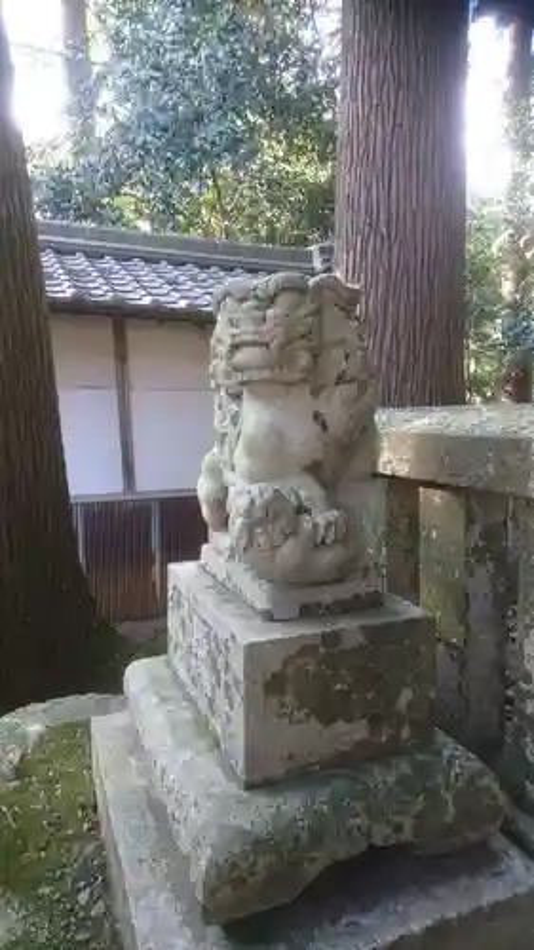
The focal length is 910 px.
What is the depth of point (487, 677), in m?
2.065
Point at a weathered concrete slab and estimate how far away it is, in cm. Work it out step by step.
Location: (297, 810)
Edges: (156, 787), (495, 829)
Span in pixels = √((495 − 156)² + (829 − 787)²) = 342 px
Physical span ≈ 71.2 cm
Distance = focal length × physical span / span in pixels = 910 × 71.2 / 342 = 189.5 cm
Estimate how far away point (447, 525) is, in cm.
211.4
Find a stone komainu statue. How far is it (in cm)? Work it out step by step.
Location: (289, 426)
Edges: (286, 582), (293, 274)
Span in pixels = √((293 − 286)² + (582 − 274)²) = 308 px
Physical span ≈ 66.6 cm
Distance = focal length × physical span / span in pixels = 910 × 66.6 / 308 = 196.8 cm
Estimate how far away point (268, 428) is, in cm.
195.5
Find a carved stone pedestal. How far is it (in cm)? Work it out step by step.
Location: (301, 679)
Edges: (170, 650), (432, 707)
Span in pixels = √((432 − 170)² + (707 − 650)²) = 268 px
Physical span ≈ 57.2 cm
Distance = focal length × physical span / span in pixels = 910 × 57.2 / 268 = 194.2 cm
